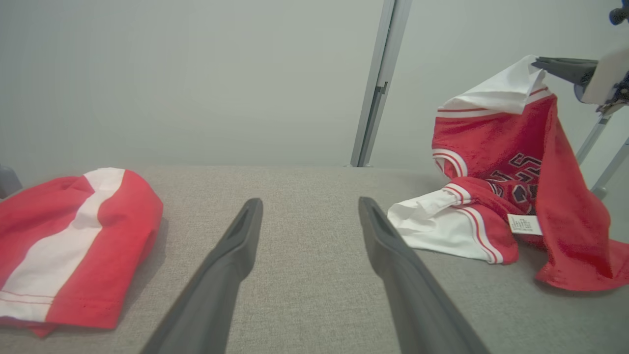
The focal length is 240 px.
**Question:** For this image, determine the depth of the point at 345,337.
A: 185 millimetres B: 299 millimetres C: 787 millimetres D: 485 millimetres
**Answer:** A

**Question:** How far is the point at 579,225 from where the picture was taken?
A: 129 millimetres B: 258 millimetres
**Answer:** B

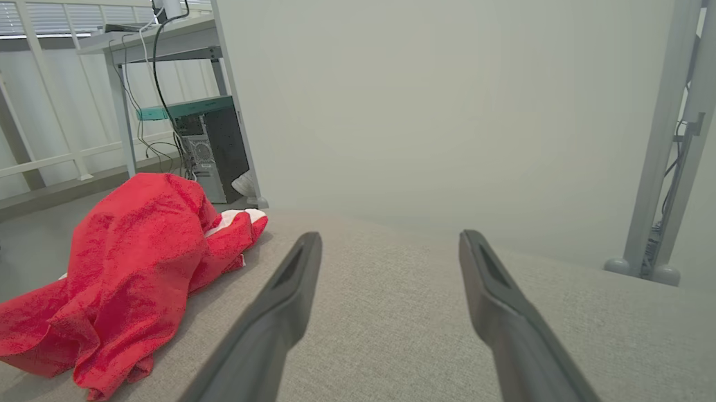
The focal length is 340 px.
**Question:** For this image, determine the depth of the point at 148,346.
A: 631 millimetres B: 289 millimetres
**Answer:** B

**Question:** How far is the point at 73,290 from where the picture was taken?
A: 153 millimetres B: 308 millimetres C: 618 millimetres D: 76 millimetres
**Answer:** B

